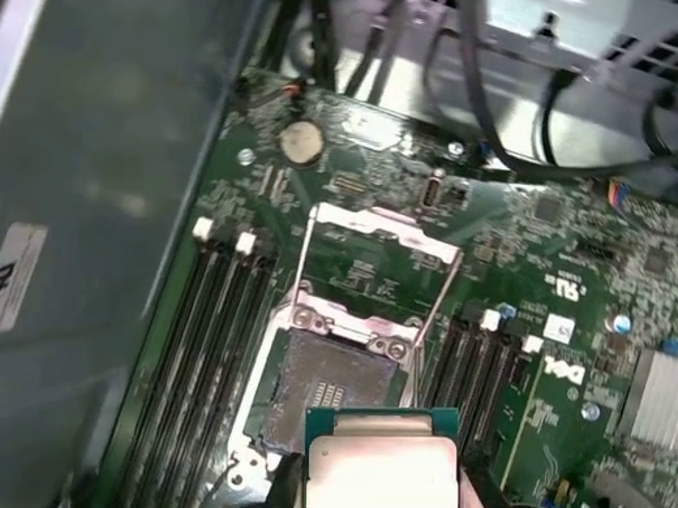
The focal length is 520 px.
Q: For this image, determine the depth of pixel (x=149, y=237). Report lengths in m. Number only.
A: 0.219
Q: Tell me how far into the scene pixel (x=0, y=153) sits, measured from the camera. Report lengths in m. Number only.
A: 0.106
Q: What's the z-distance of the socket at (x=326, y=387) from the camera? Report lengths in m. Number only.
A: 0.243
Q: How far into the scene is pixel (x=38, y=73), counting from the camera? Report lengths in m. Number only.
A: 0.112
